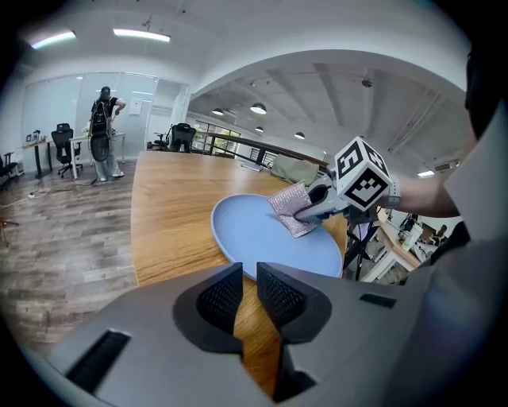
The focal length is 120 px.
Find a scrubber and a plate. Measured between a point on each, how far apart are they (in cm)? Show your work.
Scrubber: pixel (289, 208), depth ≈ 26.3 cm
Plate: pixel (262, 234), depth ≈ 22.7 cm
Offset across the image ≈ 8.1 cm
Depth offset = 26.3 − 22.7 = 3.6 cm
Total distance = √(offset across the image² + depth offset²) = √(8.1² + 3.6²) = 8.9 cm
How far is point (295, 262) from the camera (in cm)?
18.1
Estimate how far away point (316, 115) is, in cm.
445.0
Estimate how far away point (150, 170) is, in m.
0.344
